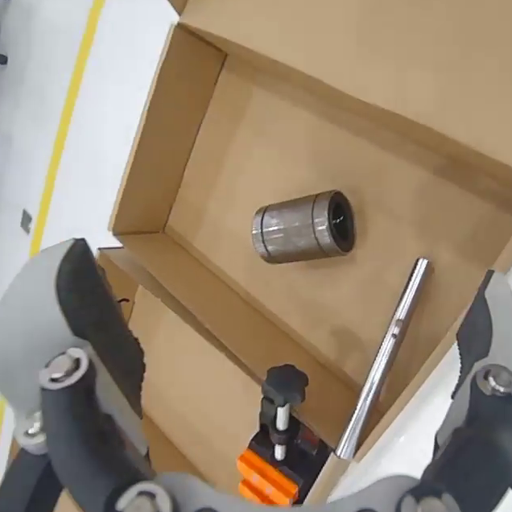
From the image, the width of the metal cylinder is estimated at five centimetres.
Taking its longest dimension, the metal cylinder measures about eight centimetres.
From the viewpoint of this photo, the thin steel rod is twenty-eight centimetres away.
